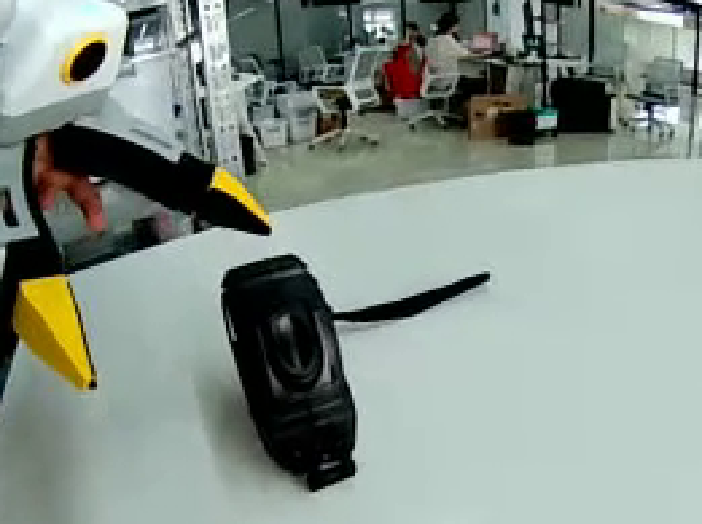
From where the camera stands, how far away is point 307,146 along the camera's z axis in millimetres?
4603

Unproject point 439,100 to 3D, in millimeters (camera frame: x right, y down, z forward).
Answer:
(755, -1481, 4967)

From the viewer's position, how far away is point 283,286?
0.252 m

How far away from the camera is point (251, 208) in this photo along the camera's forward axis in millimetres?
326

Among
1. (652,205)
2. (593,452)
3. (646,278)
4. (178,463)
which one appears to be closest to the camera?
(593,452)

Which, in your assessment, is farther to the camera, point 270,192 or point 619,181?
point 270,192

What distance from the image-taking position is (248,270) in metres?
0.267

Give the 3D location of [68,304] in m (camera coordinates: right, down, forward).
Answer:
(-0.112, 0.011, 0.207)

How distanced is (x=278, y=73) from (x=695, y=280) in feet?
18.688

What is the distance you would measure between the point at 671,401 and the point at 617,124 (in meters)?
5.421

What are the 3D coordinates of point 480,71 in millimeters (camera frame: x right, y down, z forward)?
(1087, -1753, 4824)

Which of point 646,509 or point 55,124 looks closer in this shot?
point 646,509

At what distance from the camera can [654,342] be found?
328 millimetres

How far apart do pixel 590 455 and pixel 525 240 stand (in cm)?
28.8

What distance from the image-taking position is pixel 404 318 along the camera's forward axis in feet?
1.254

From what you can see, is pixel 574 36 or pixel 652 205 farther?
pixel 574 36

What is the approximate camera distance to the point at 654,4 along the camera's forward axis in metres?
5.389

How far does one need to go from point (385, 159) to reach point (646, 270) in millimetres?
3711

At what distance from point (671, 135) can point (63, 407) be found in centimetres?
541.8

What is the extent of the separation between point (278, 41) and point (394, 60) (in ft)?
5.143

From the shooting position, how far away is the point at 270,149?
15.141 feet

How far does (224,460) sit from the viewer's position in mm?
266

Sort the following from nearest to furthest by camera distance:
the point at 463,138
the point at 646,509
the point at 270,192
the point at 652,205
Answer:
the point at 646,509 → the point at 652,205 → the point at 270,192 → the point at 463,138
